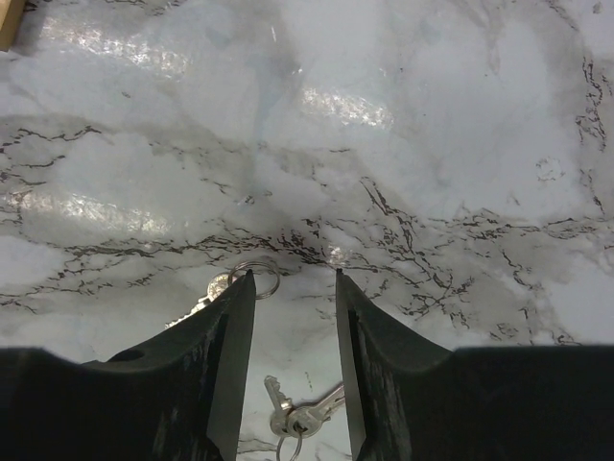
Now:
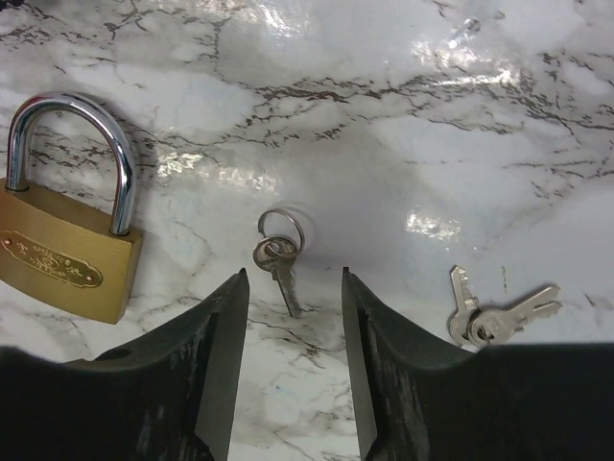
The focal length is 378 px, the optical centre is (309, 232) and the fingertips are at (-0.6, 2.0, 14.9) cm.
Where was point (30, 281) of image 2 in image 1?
out of view
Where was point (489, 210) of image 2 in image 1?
[287, 332]
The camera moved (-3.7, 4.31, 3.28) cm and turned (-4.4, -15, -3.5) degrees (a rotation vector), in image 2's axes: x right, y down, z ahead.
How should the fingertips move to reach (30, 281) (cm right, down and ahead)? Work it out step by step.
Match in image 1: out of view, so can't triangulate
Estimated depth: about 17.6 cm
Right of the camera: about -13.2 cm
Down from the camera: about 2.3 cm
Offset = (right, down, depth) - fingertips = (-13.2, 2.3, 17.6) - (-0.6, 2.0, 14.9) = (-12.6, 0.3, 2.7) cm
Is that point where the fingertips would close? no
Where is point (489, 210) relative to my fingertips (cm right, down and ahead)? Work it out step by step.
Match in image 1: (287, 332)
Lens distortion: small
Without the rotation = (287, 332) rotated by (4.4, 15, 3.5) degrees = (381, 304)
Shift in x = 381 - 489 = -108 px
Pixels from centre = 381 - 309 = 72 px
Depth = (focal length * move right - pixels from centre * move ahead) / shift = (378 * (-3.7) - 72 * 3.28) / (-108) = (-1398.6 - 236.16) / (-108) = -1634.76 / (-108) = 15.1 cm
Right of the camera = (x - centre x) * depth / focal length = (489 - 309) * 15.1 / 378 = 7.2 cm
Down from the camera = (y - centre y) * depth / focal length = (210 - 232) * 15.1 / 378 = -0.9 cm
Offset = (right, down, depth) - fingertips = (7.2, -0.9, 15.1) - (-0.6, 2.0, 14.9) = (7.8, -2.9, 0.2) cm
Is that point where the fingertips would close? no
